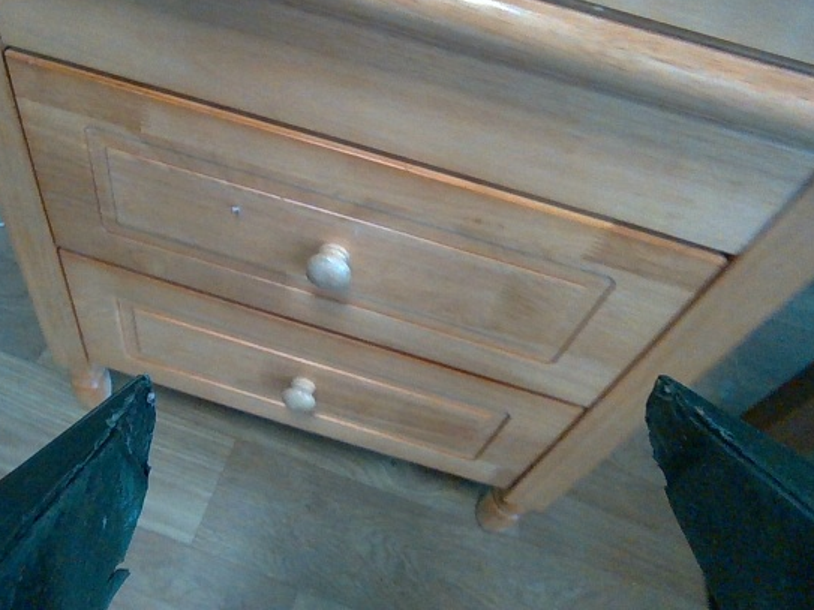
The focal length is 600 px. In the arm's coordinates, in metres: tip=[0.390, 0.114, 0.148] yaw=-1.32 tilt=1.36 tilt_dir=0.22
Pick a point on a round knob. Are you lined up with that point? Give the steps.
Round knob: pixel (329, 269)
Going straight down, the gripper lands: below the picture
Gap right in the picture ≈ 0.004 m
Gap up in the picture ≈ 0.178 m
Picture right, in the arm's axes = (cos(yaw), sin(yaw)) = (cos(-1.32), sin(-1.32)) = (0.248, -0.969)
Picture up, in the arm's axes = (-sin(yaw), cos(yaw)) = (0.969, 0.248)
Move = gap right × picture right + gap up × picture up = 0.004 × (0.248, -0.969) + 0.178 × (0.969, 0.248) = (0.173, 0.040) m
Goal = tip + move = (0.390, 0.114) + (0.173, 0.040) = (0.563, 0.154) m
Length of the move = √(0.173² + 0.040²) = 0.178 m
Lined up (within 0.02 m)? 0.178 ≥ 0.02, so no
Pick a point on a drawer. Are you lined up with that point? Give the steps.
Drawer: pixel (228, 354)
Going straight down, the gripper lands: below the picture
Gap right in the picture ≈ -0.053 m
Gap up in the picture ≈ 0.226 m
Picture right, in the arm's axes = (cos(yaw), sin(yaw)) = (cos(-1.32), sin(-1.32)) = (0.248, -0.969)
Picture up, in the arm's axes = (-sin(yaw), cos(yaw)) = (0.969, 0.248)
Move = gap right × picture right + gap up × picture up = -0.053 × (0.248, -0.969) + 0.226 × (0.969, 0.248) = (0.206, 0.107) m
Goal = tip + move = (0.390, 0.114) + (0.206, 0.107) = (0.596, 0.221) m
Length of the move = √(0.206² + 0.107²) = 0.232 m
Lined up (within 0.02 m)? 0.232 ≥ 0.02, so no
